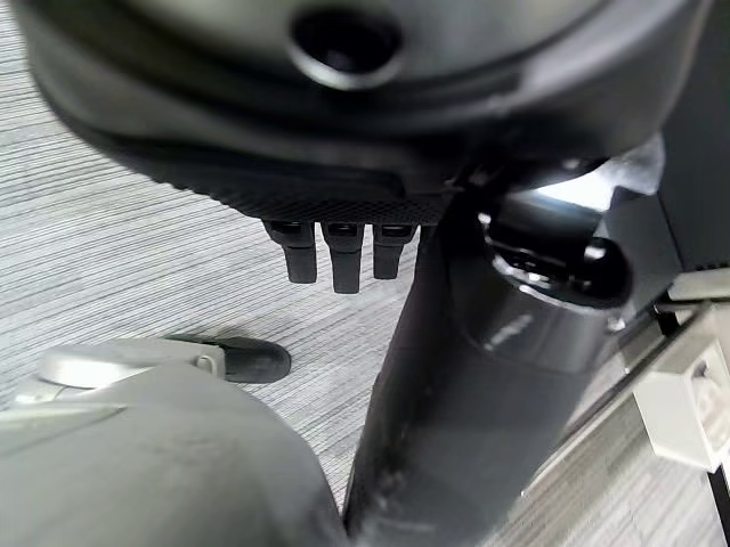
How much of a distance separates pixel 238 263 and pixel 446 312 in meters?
0.598

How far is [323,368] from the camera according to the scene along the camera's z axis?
655mm

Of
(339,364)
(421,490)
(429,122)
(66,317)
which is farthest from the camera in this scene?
(339,364)

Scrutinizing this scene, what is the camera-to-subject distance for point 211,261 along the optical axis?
585 mm

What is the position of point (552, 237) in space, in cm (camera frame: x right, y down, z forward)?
(3.2, -0.9, 6.5)

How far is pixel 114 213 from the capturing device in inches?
21.03

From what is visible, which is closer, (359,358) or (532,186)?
(532,186)

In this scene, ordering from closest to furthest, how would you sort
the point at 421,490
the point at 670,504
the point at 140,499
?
the point at 421,490, the point at 140,499, the point at 670,504

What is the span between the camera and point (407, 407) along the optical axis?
7.7 centimetres

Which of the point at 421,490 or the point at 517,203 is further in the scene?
the point at 421,490

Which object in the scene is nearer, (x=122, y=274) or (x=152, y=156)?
(x=152, y=156)

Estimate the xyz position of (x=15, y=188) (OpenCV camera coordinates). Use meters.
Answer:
(-0.523, -0.139, 0.486)

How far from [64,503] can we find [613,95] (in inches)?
6.46

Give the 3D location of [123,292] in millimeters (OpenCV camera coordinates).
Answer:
(-398, 10, 534)

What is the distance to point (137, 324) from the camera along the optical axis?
539 mm

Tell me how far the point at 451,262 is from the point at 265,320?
59.5cm

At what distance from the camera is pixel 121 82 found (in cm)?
4.6

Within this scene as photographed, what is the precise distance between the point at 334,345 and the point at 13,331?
47.1 centimetres

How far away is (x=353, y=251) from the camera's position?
157 mm

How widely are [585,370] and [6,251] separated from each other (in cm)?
70.6

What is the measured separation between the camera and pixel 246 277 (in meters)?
0.606

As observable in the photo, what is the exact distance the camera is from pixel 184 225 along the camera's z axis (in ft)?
1.875

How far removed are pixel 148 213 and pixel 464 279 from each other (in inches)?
24.96
